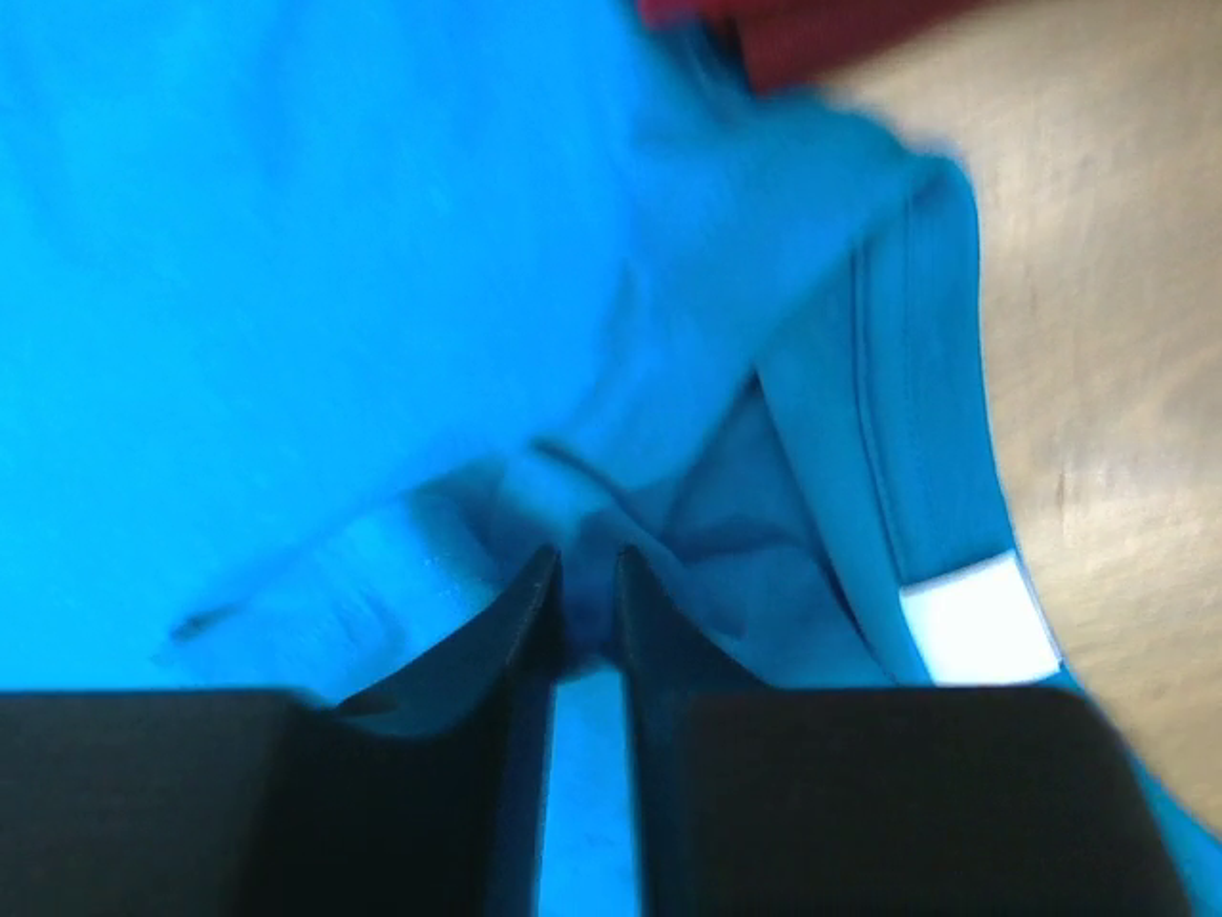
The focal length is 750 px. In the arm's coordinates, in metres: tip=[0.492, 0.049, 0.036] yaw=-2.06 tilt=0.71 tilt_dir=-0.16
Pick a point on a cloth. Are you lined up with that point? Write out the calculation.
Cloth: pixel (358, 333)
Spot straight below the gripper: (593, 553)
Offset right in the image ≈ -0.056 m
Offset up in the image ≈ 0.044 m
Image right, in the arm's axes = (cos(yaw), sin(yaw)) = (cos(-2.06), sin(-2.06)) = (-0.470, -0.883)
Image up, in the arm's axes = (-sin(yaw), cos(yaw)) = (0.883, -0.470)
Move = offset right × image right + offset up × image up = -0.056 × (-0.470, -0.883) + 0.044 × (0.883, -0.470) = (0.065, 0.029) m
Target = tip + move = (0.492, 0.049) + (0.065, 0.029) = (0.557, 0.078) m
Distance to move = √(0.065² + 0.029²) = 0.071 m
Lined up (within 0.02 m)? 0.071 ≥ 0.02, so no
